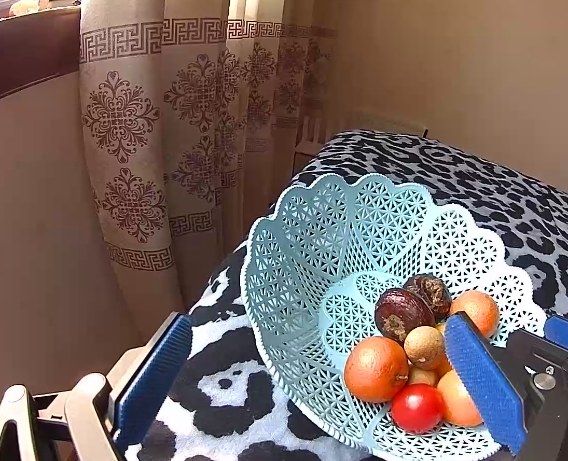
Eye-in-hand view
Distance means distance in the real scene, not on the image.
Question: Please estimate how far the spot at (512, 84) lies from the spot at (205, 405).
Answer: about 1.797 metres

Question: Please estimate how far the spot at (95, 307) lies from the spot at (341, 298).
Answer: about 0.596 metres

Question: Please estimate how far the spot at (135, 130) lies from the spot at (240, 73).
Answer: about 0.446 metres

